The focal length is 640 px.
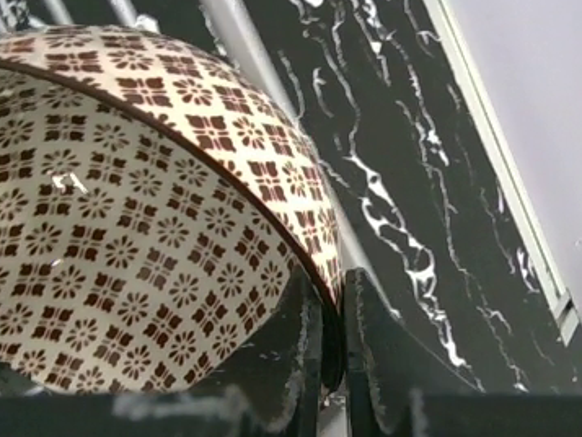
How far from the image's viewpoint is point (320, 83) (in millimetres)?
350

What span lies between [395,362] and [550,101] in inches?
18.30

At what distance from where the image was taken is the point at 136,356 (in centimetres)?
19.3

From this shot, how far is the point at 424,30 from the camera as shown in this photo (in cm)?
41.8

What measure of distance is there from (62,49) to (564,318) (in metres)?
0.514

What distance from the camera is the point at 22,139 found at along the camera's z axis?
175 millimetres

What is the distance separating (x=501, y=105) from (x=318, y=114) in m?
0.239

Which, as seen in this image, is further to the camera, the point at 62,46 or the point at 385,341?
the point at 62,46

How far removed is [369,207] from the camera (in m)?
0.363

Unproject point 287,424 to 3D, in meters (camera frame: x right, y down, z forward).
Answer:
(0.000, 0.022, 0.070)

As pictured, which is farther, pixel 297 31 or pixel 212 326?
pixel 297 31

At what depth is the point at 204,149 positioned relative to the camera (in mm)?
108

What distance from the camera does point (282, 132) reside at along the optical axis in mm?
132

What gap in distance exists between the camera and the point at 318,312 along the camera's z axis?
4.61 inches

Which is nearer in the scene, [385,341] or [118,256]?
[385,341]

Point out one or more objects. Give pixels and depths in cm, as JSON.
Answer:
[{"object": "brown-and-white patterned bowl", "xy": [95, 212], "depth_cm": 18.9}]

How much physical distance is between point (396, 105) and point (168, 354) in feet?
0.814

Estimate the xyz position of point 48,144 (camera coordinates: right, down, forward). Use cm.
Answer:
(-6.5, -2.0, 17.7)
